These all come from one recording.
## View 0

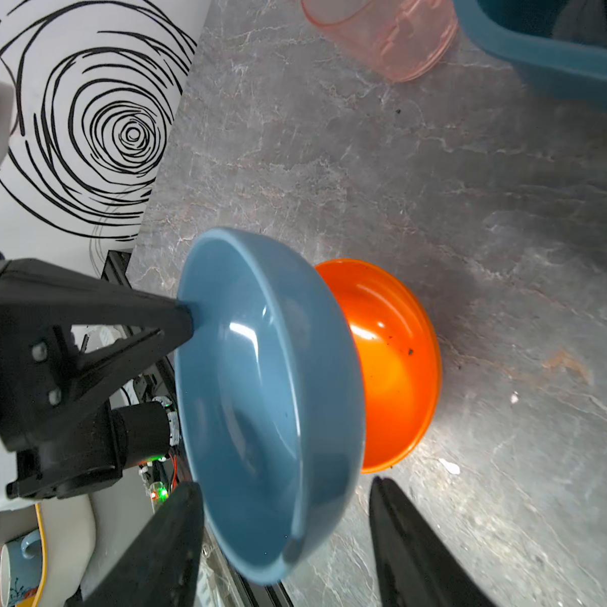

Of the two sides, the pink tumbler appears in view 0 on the right.
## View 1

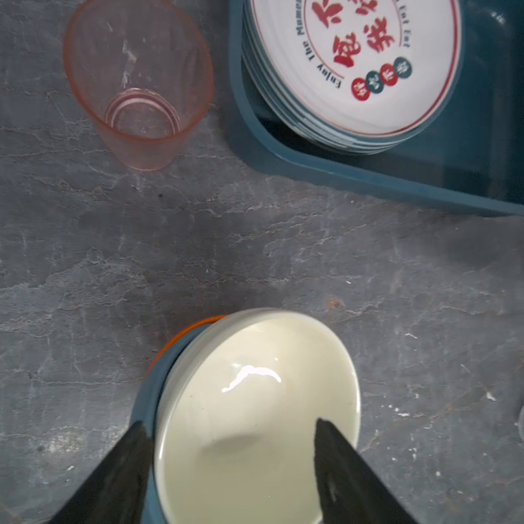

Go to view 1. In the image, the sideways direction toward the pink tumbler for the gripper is left.
